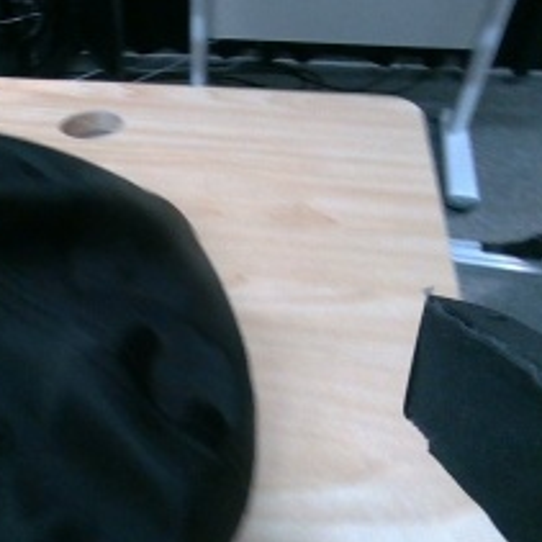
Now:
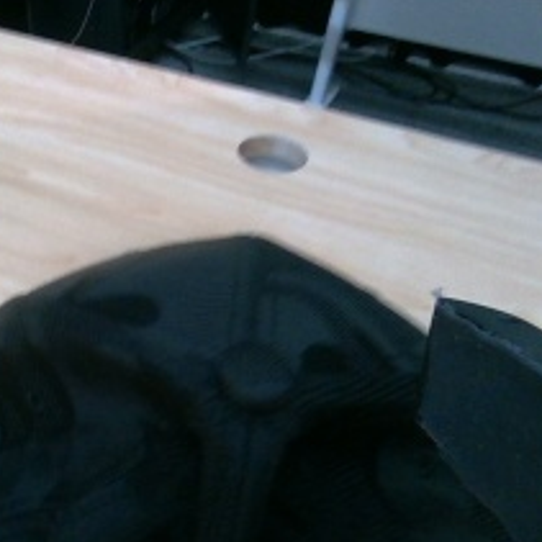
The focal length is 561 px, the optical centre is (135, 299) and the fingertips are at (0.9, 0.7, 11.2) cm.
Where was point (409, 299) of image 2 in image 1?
[202, 209]
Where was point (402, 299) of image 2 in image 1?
[195, 211]
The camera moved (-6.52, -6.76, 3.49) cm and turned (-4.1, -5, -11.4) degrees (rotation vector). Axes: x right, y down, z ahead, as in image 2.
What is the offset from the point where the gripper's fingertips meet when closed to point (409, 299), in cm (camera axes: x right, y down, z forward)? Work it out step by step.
Same point in image 1: (202, 209)
Lens distortion: small
Without the rotation = (202, 209) rotated by (4.1, 5, 11.4) degrees = (274, 186)
Parallax in x = 274 - 409 = -135 px
Pixels from centre = 274 - 135 = 139 px
Depth = (focal length * move right - pixels from centre * move ahead) / parallax = (561 * (-6.52) - 139 * 3.49) / (-135) = (-3657.72 - 485.11) / (-135) = -4142.83 / (-135) = 30.7 cm
Right of the camera = (x - centre x) * depth / focal length = (409 - 135) * 30.7 / 561 = 15.0 cm
Down from the camera = (y - centre y) * depth / focal length = (299 - 299) * 30.7 / 561 = 0.0 cm
From the fingertips = (right, down, depth) - fingertips = (15.0, 0.0, 30.7) - (0.9, 0.7, 11.2) = (14.1, -0.7, 19.5) cm
Between the fingers? no
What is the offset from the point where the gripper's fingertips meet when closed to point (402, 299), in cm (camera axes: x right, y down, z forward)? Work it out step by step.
Same point in image 1: (195, 211)
Lens distortion: small
Without the rotation = (195, 211) rotated by (4.1, 5, 11.4) degrees = (267, 187)
Parallax in x = 267 - 402 = -135 px
Pixels from centre = 267 - 135 = 132 px
Depth = (focal length * move right - pixels from centre * move ahead) / parallax = (561 * (-6.52) - 132 * 3.49) / (-135) = (-3657.72 - 460.68) / (-135) = -4118.4 / (-135) = 30.5 cm
Right of the camera = (x - centre x) * depth / focal length = (402 - 135) * 30.5 / 561 = 14.5 cm
Down from the camera = (y - centre y) * depth / focal length = (299 - 299) * 30.5 / 561 = 0.0 cm
From the fingertips = (right, down, depth) - fingertips = (14.5, 0.0, 30.5) - (0.9, 0.7, 11.2) = (13.6, -0.7, 19.3) cm
Between the fingers? no
